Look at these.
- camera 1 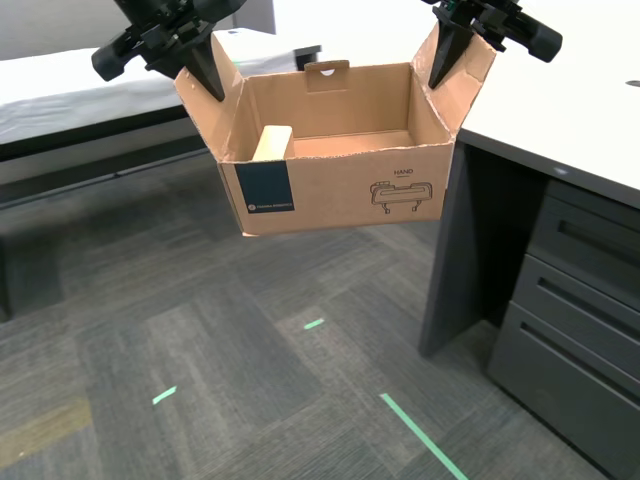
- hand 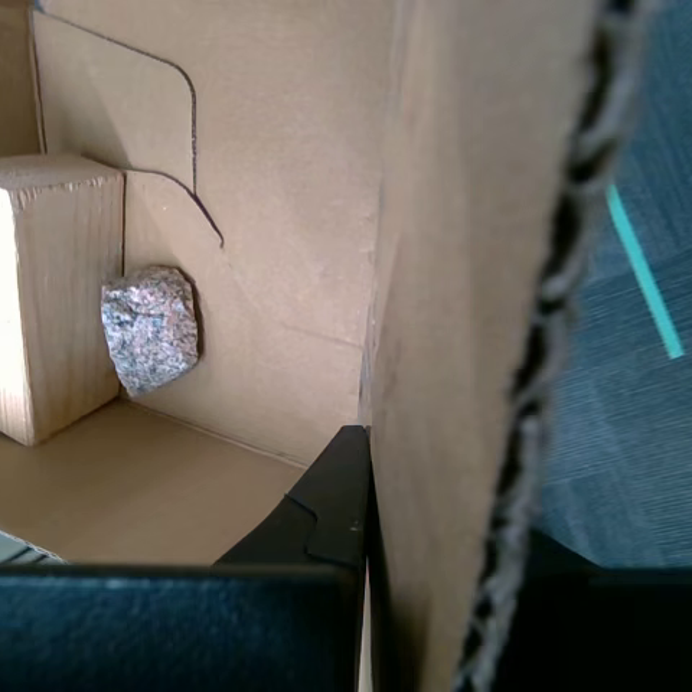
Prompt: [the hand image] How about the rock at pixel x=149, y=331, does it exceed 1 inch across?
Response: Yep.

